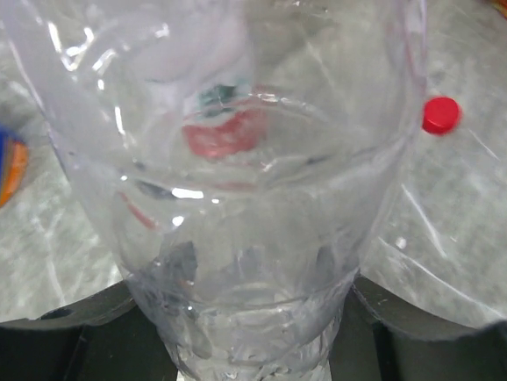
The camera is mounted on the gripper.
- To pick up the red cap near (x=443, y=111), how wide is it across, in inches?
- ~1.2in
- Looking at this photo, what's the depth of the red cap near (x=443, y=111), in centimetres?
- ~27.8cm
